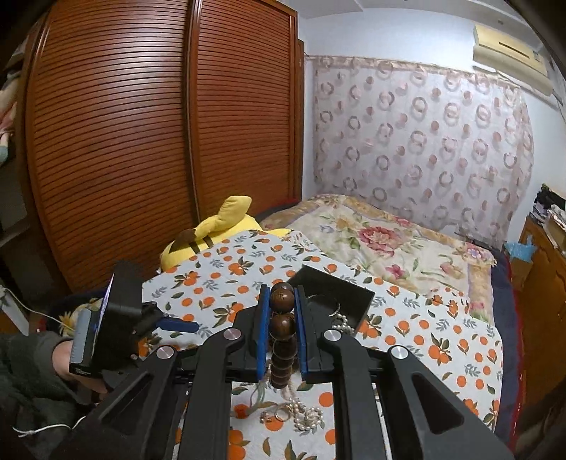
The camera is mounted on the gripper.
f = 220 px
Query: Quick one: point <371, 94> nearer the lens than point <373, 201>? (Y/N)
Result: Y
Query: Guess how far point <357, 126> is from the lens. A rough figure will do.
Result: 6 feet
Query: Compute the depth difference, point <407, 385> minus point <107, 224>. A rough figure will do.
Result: -2 feet
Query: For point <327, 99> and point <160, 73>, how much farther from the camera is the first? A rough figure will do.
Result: 4 feet
